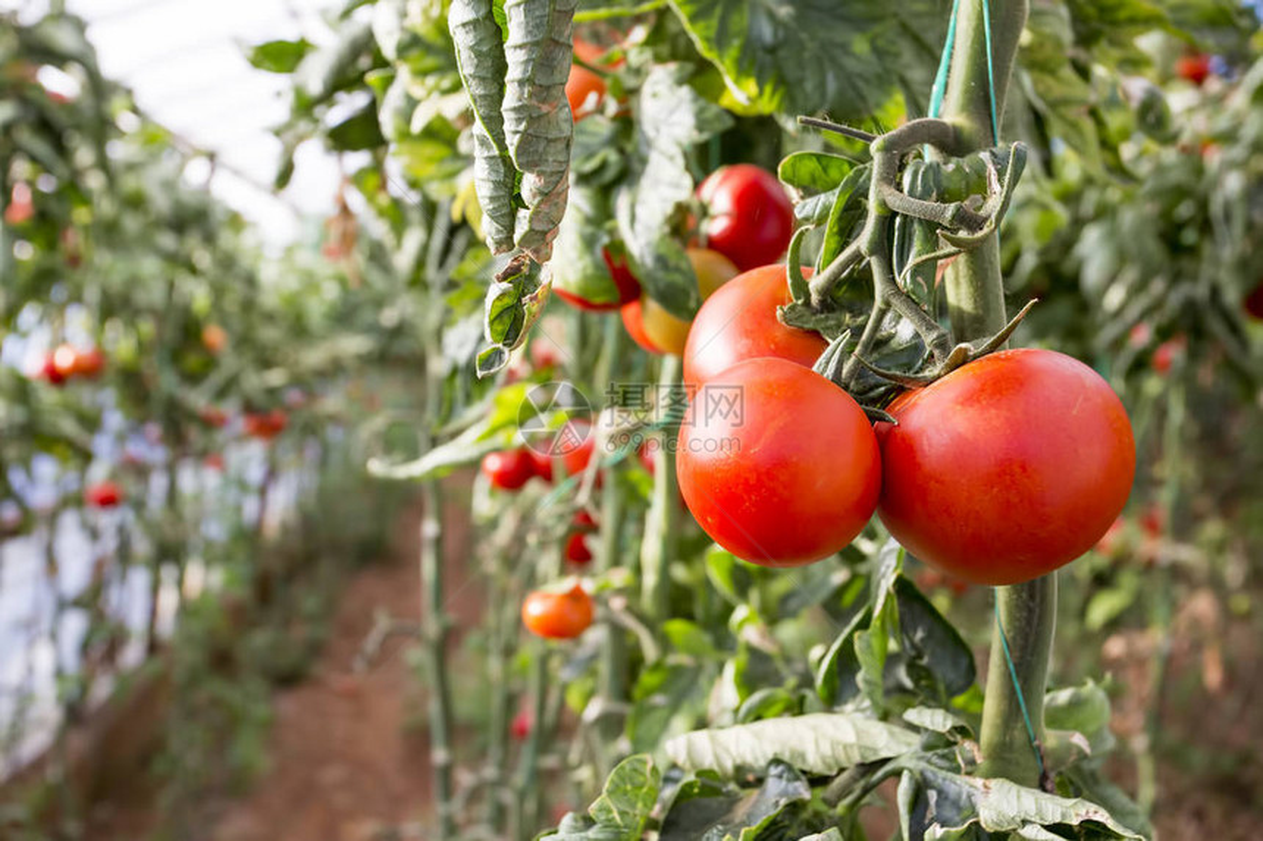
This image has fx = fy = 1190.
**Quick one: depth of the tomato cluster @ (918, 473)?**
35.9cm

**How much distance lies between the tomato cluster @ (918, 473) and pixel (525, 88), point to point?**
16.2cm

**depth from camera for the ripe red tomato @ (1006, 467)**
34.8cm

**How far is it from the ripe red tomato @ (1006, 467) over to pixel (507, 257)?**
15.9cm

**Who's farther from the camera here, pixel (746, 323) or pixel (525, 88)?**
pixel (746, 323)

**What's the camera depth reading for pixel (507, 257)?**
35.2cm

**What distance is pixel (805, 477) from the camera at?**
35.2cm

